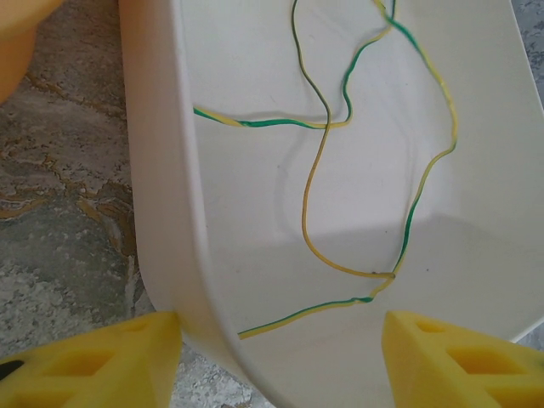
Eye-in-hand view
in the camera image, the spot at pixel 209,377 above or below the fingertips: below
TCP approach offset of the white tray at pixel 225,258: 0.06 metres
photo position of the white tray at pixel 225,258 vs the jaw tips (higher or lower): higher
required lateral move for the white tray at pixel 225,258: left
